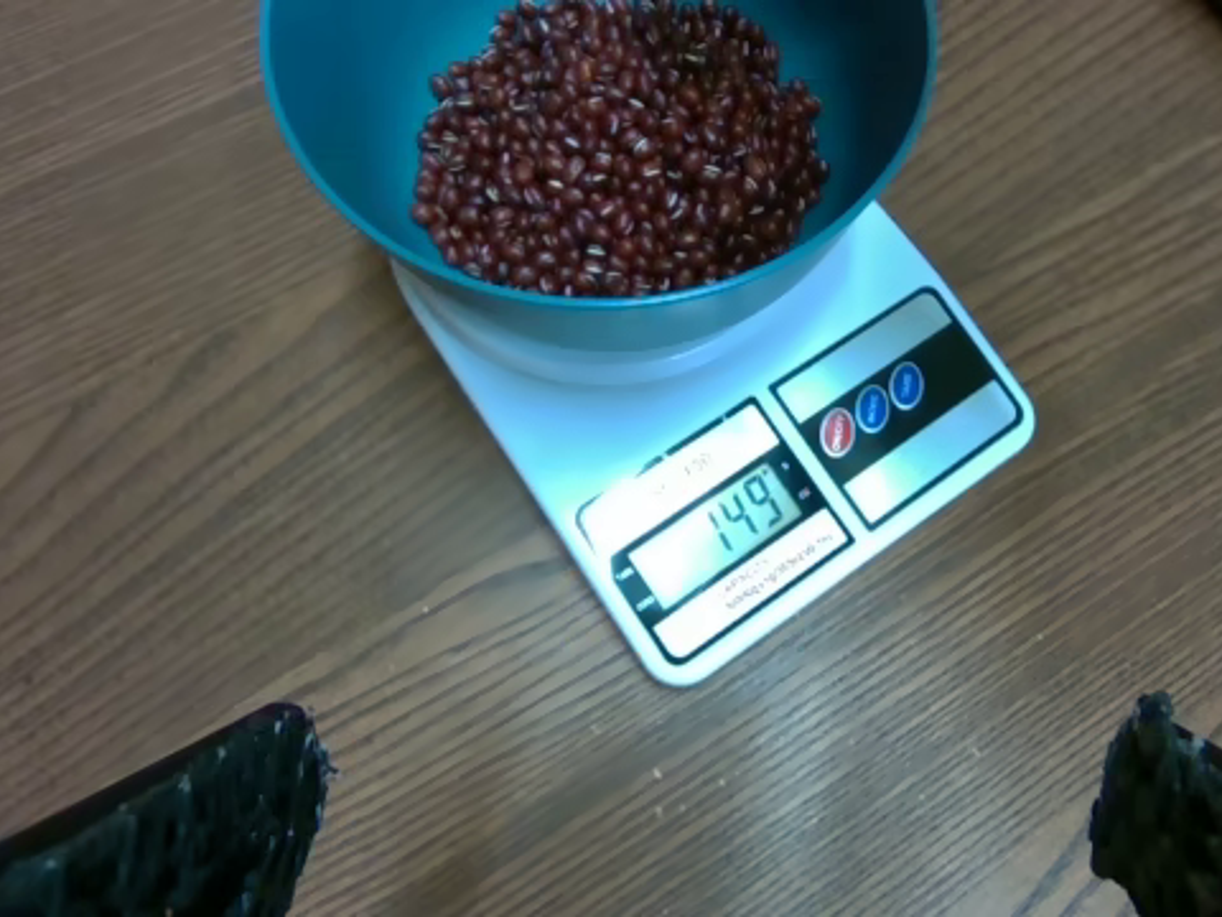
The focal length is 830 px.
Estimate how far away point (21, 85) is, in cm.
30.8
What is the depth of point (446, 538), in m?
0.265
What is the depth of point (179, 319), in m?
0.282
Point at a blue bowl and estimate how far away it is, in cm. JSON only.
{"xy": [352, 52], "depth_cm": 22.6}
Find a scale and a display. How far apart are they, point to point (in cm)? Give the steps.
Scale: pixel (731, 459), depth: about 25.7 cm
Display: pixel (737, 520), depth: about 25.4 cm
Difference across the image: about 1.9 cm
Depth difference = 25.7 - 25.4 = 0.3 cm
Total distance = sqrt(difference across the image^2 + depth difference^2) = sqrt(1.9^2 + 0.3^2) = 1.9 cm
